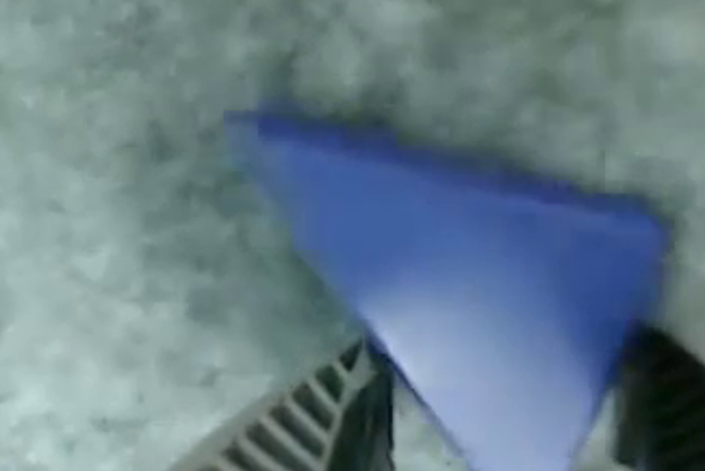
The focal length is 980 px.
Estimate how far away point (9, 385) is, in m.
0.108
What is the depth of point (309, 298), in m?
0.105
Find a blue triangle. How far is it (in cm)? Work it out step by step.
Position in the image: (460, 268)
Endpoints: (372, 335), (566, 183)
Span in pixels = sqrt((566 - 372)^2 + (335 - 183)^2) = 246 px
Physical span: about 2.6 cm
Depth = focal length * physical span / span in pixels = 980 * 2.6 / 246 = 10.4 cm
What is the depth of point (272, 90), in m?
0.095
